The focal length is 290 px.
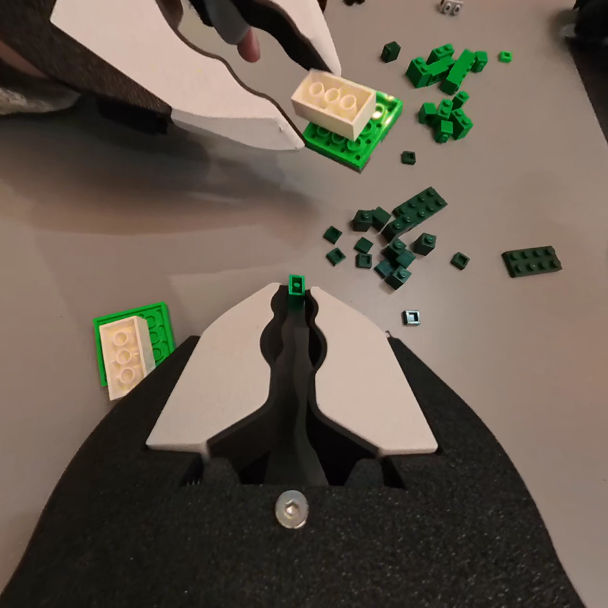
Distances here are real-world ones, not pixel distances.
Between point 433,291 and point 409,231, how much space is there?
0.04 meters

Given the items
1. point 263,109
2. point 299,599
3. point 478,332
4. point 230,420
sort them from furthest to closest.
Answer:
point 478,332 → point 263,109 → point 230,420 → point 299,599

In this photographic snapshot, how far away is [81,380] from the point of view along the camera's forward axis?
12.8 centimetres

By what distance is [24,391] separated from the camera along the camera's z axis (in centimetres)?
12.3

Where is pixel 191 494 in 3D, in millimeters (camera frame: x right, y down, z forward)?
(-20, 34, 50)

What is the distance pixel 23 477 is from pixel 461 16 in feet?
1.38

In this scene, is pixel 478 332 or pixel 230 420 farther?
pixel 478 332

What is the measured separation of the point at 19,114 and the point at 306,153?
6.74 inches

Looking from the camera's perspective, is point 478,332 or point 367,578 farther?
point 478,332

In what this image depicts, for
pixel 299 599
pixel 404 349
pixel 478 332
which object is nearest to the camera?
pixel 299 599

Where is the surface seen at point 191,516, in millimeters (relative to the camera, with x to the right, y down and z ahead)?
(-19, 36, 47)

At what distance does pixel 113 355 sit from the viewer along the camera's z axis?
4.71 inches

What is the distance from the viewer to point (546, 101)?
8.97 inches

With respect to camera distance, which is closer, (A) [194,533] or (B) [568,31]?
(A) [194,533]

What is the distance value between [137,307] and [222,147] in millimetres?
110

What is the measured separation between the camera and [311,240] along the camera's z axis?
6.54 inches

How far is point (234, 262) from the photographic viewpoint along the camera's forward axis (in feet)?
0.51

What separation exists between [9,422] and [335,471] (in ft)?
0.47

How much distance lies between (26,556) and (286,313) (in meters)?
0.10

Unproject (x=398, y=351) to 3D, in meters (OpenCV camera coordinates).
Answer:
(0.029, 0.015, 0.090)

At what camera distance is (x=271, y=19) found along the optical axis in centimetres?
11.4

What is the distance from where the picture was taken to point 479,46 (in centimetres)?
23.9

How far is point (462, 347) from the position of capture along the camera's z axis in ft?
0.51
